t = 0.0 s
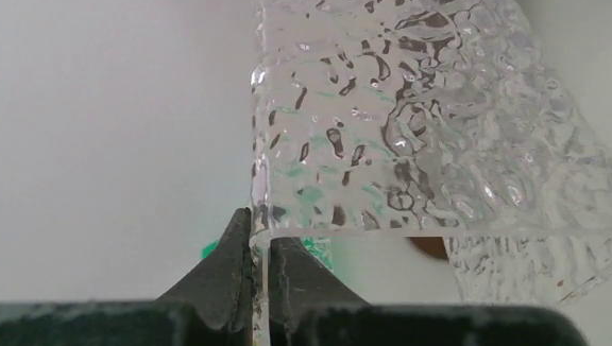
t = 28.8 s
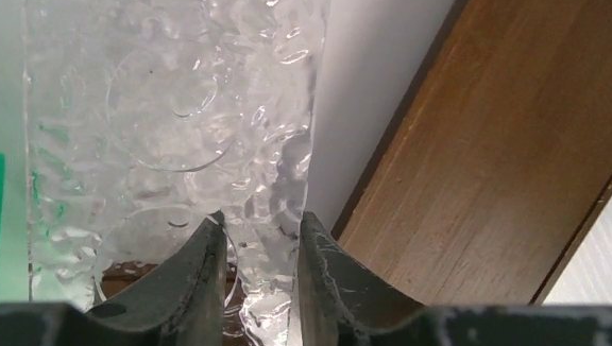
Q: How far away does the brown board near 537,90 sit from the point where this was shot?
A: 7.2 inches
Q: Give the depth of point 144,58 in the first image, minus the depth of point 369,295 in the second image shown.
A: 18.3 inches
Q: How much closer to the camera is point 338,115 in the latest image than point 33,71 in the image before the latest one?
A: 11.8 inches
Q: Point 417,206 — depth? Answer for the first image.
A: 4.3 inches
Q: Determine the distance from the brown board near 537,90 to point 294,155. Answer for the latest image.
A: 4.4 inches
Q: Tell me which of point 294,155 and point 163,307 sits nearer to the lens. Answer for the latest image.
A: Point 163,307
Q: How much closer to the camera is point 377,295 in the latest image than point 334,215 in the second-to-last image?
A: 1.0 inches
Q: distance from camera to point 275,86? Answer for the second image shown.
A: 4.7 inches
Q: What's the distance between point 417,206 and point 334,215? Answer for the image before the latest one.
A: 0.8 inches
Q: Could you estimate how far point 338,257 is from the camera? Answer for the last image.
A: 4.0 inches
